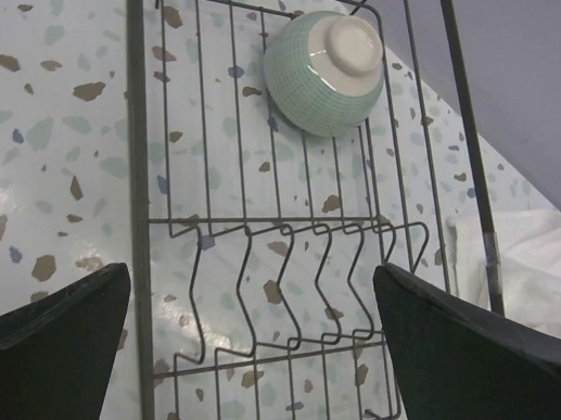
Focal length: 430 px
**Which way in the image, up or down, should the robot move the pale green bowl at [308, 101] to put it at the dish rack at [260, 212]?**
down

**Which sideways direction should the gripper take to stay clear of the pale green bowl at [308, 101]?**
left

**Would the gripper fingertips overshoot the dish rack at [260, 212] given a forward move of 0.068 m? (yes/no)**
no

